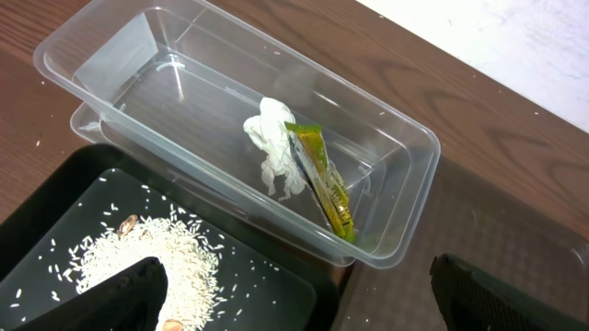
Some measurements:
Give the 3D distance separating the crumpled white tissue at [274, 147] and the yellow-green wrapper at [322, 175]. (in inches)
2.2 in
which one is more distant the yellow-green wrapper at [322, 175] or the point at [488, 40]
the point at [488, 40]
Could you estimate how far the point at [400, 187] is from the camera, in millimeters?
284 mm
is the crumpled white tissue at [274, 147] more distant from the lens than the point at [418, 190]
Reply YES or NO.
YES
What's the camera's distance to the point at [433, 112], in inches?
16.5 in
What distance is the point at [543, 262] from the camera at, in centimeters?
36.6 cm
